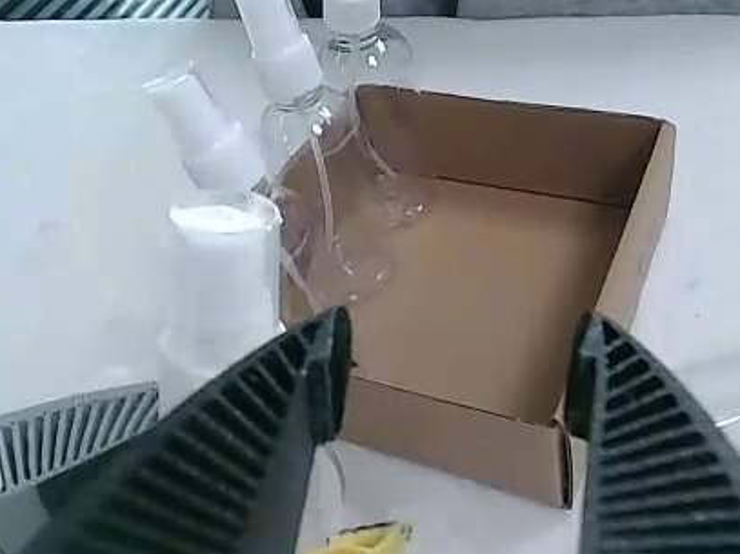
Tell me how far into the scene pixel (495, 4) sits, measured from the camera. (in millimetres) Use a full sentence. In camera coordinates, pixel (495, 4) has a depth of 501 millimetres.
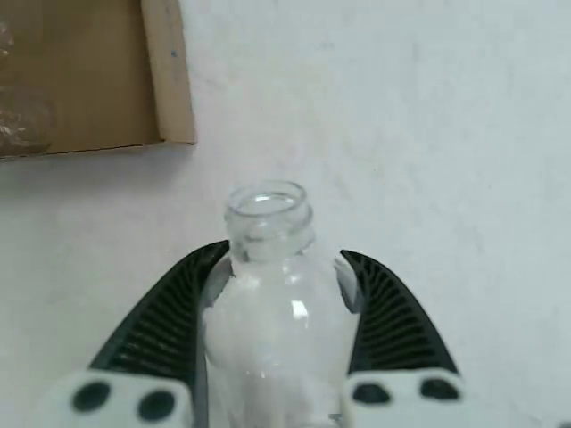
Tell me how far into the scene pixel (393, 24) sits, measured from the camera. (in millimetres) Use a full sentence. In camera coordinates, pixel (393, 24) has a depth of 239 millimetres.
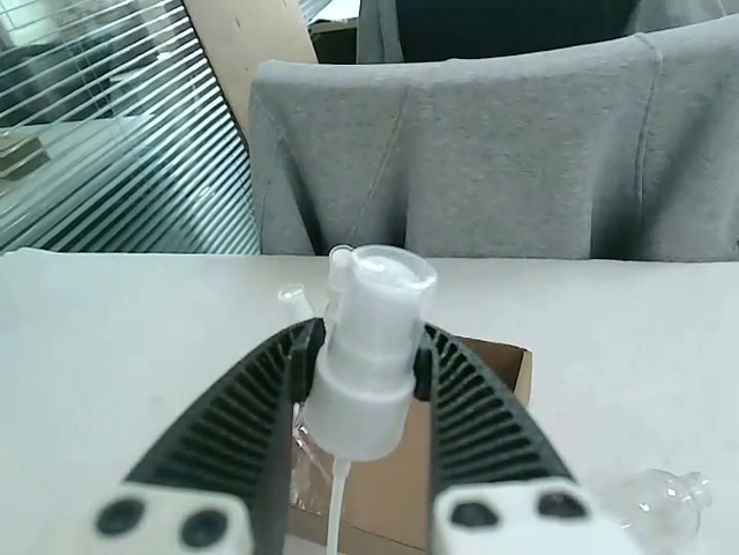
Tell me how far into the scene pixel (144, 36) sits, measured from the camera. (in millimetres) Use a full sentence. In camera coordinates, pixel (144, 36) has a depth of 1133 millimetres.
